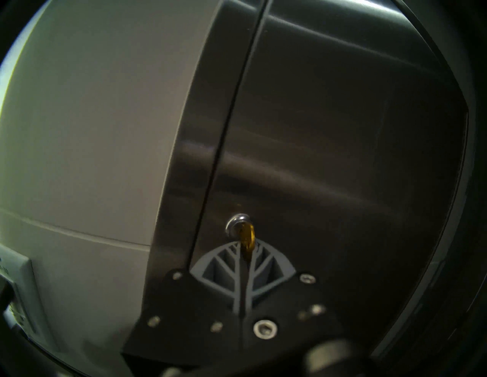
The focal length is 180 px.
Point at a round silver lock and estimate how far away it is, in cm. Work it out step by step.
Location: (236, 223)
Edges: (226, 235), (245, 214)
Size in pixels = √((245 − 226)² + (235 − 214)²) = 28 px
Real size ≈ 1.8 cm
Distance from the camera = focal length × real size / size in pixels = 180 × 1.8 / 28 = 11.6 cm
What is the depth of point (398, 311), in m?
0.255
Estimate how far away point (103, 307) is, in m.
0.095
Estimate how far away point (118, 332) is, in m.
0.102
